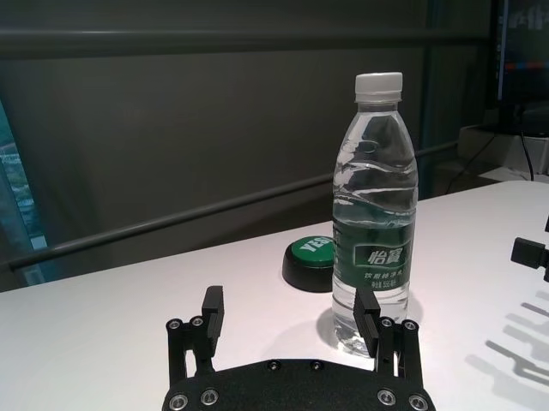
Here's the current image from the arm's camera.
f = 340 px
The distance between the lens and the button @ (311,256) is 0.39 metres.
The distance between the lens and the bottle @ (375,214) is 0.25 metres.
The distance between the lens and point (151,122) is 0.85 metres.
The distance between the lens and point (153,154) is 0.87 metres.
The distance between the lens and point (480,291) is 0.36 metres.
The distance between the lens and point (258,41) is 0.73 metres.
